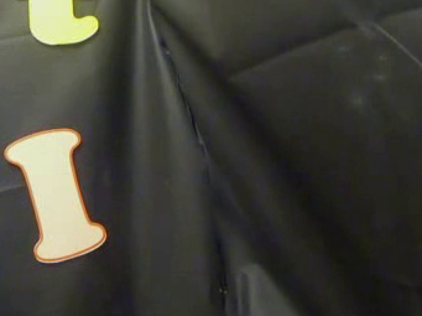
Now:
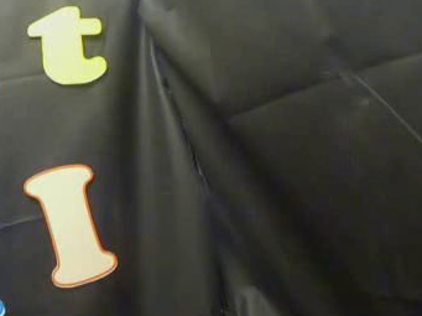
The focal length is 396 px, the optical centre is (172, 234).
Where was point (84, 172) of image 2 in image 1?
[71, 137]
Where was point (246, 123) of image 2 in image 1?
[250, 81]
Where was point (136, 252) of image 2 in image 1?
[128, 224]
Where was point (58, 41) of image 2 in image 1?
[47, 1]
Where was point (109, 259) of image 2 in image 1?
[97, 232]
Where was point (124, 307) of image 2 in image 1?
[113, 285]
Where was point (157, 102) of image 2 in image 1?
[154, 63]
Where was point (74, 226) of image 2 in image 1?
[59, 195]
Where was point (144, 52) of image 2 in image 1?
[140, 13]
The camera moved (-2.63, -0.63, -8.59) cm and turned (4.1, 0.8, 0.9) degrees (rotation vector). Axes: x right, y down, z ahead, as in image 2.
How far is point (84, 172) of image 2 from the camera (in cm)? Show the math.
In image 1: (71, 137)
Lens distortion: too large to triangulate
Depth by eye ≈ 95.8 cm
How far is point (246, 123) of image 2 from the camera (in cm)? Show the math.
In image 1: (250, 81)
Lens distortion: too large to triangulate
Depth by eye ≈ 72.3 cm
